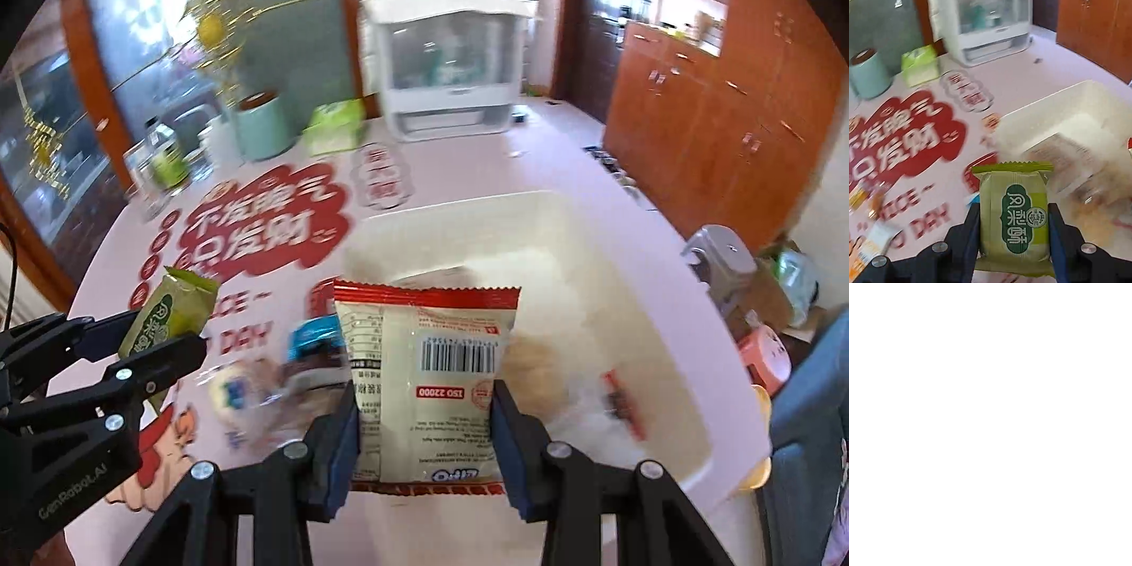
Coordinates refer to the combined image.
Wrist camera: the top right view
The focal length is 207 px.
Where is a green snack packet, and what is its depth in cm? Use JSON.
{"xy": [1014, 218], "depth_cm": 10.1}
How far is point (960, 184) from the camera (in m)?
0.335
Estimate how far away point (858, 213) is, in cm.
29.4
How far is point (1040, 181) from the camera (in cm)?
11.2
